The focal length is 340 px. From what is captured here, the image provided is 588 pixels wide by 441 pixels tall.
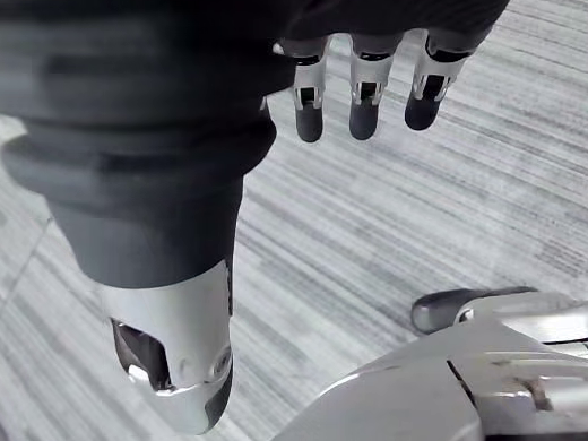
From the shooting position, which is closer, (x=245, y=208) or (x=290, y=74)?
(x=290, y=74)

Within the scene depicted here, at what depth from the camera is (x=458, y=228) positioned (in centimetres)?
55.2

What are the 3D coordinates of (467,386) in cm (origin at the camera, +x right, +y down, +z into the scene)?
(5.1, 4.9, 9.8)

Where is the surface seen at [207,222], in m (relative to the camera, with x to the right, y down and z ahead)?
(-0.017, 0.000, 0.067)

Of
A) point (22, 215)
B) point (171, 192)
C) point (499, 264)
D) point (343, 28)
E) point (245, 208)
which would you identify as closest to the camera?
point (171, 192)

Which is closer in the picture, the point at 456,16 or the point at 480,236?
the point at 456,16

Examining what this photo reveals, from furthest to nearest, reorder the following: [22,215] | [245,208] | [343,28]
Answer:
[22,215], [245,208], [343,28]

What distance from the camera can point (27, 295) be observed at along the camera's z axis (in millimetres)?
857

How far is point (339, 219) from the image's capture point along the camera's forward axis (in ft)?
2.037

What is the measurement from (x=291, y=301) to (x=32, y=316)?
65.6 cm

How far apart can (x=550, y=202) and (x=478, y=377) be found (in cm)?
54.3

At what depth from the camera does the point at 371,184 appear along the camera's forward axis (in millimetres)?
613

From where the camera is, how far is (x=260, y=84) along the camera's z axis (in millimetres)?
60

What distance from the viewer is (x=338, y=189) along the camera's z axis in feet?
2.075

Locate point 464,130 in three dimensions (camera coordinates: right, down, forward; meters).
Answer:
(0.298, -0.158, 0.578)

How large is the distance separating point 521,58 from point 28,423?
1.250 meters

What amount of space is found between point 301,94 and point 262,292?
1.691ft

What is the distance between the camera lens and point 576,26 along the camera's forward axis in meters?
0.545

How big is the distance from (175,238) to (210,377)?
0.038m

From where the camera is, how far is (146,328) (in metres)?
0.069

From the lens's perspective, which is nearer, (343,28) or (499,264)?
(343,28)

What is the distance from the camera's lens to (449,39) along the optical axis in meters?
0.110

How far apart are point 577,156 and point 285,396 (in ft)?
2.033
